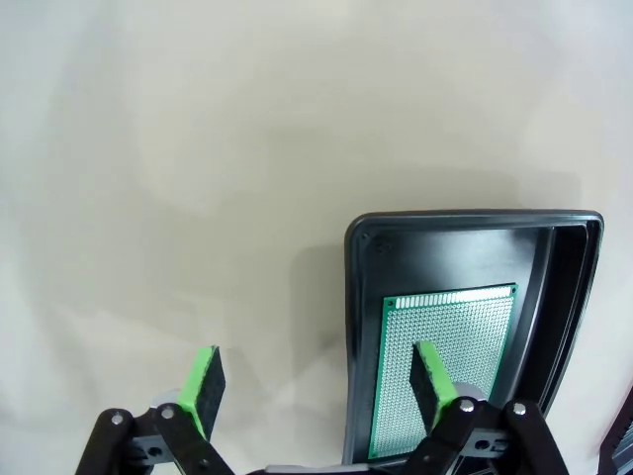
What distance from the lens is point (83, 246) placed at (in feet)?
0.474

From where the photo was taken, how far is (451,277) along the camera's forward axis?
0.172m

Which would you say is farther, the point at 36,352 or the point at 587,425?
the point at 587,425

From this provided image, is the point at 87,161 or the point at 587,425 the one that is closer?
the point at 87,161

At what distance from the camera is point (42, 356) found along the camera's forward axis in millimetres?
159

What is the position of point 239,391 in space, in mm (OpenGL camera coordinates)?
(-41, -80, -178)

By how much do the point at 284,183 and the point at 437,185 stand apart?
0.227 feet

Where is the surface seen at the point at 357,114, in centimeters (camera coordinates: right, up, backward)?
(1.7, 5.3, -14.2)

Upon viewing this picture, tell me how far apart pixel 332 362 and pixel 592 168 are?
0.617 ft

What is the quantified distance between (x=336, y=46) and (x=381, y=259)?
0.316ft

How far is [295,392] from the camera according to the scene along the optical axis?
0.595 feet

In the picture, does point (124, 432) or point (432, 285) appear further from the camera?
point (432, 285)

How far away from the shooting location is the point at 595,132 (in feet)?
0.510

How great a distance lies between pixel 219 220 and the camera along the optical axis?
0.489ft

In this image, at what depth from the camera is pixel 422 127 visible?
146 millimetres

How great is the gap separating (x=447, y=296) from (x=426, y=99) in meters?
0.097

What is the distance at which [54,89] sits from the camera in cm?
12.1

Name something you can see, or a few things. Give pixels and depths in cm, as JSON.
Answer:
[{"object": "BCB", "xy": [470, 332], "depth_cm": 18.2}, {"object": "tray", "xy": [550, 298], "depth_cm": 17.4}]
